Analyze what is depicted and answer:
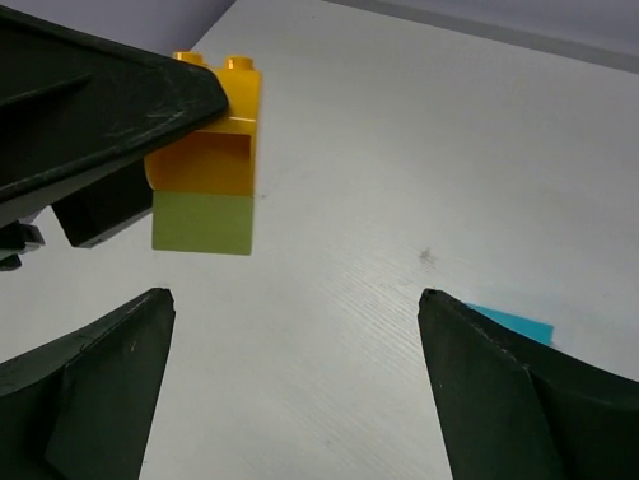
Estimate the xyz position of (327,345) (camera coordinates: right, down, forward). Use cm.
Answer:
(0.7, 9.2, 44.1)

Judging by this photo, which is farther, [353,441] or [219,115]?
[353,441]

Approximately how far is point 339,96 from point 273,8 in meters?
0.228

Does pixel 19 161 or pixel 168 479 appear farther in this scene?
pixel 168 479

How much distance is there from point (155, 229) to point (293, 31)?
22.94 inches

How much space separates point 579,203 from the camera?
1.417ft

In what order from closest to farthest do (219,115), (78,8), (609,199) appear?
(219,115), (609,199), (78,8)

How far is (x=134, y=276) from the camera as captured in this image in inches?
21.57

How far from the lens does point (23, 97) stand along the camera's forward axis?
0.398ft

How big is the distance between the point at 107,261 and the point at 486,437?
0.550 metres

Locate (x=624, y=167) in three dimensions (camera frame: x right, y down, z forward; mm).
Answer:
(259, -62, 435)

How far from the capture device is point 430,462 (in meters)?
0.373

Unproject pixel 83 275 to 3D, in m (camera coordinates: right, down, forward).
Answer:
(-0.277, 0.042, 0.573)

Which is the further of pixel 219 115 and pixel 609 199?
pixel 609 199

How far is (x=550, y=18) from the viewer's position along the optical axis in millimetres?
531

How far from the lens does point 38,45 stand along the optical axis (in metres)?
0.125

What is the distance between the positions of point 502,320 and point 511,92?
0.252 meters

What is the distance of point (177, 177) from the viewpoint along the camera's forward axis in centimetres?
14.9

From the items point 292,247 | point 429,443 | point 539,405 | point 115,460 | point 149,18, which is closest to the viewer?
point 539,405

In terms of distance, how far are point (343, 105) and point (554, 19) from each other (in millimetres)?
236

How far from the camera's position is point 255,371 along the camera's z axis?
450 mm

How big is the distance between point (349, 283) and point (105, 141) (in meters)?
0.353

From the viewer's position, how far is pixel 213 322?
0.487 metres
